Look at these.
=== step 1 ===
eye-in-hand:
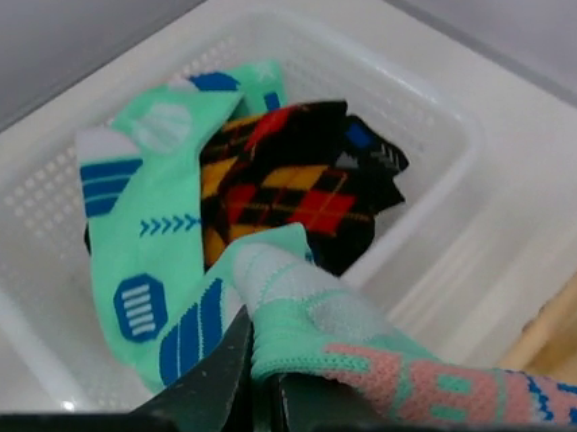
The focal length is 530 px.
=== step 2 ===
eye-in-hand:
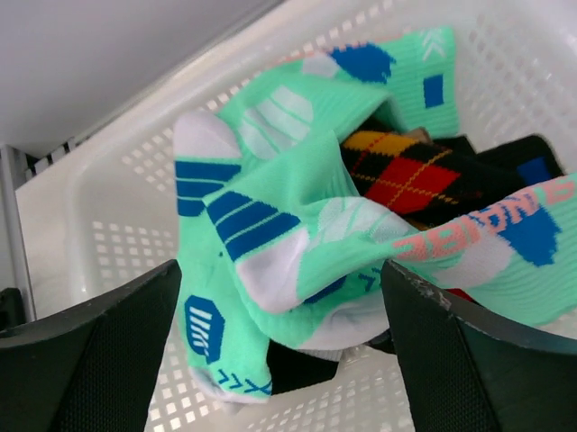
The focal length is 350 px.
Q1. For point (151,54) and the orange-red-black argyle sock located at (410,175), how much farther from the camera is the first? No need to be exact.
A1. around 0.26 m

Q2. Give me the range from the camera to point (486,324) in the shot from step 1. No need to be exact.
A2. around 0.42 m

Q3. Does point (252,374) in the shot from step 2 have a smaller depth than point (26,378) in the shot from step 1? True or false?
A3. true

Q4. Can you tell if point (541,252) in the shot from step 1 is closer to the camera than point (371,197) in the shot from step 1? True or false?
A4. false

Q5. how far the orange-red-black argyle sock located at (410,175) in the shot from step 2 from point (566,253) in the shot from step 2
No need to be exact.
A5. around 0.08 m

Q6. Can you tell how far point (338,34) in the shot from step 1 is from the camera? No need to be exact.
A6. around 0.46 m

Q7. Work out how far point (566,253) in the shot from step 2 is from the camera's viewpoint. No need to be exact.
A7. around 0.17 m

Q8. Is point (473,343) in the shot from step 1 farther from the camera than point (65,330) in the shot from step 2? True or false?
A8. true

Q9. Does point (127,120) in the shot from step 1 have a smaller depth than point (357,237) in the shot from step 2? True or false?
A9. false

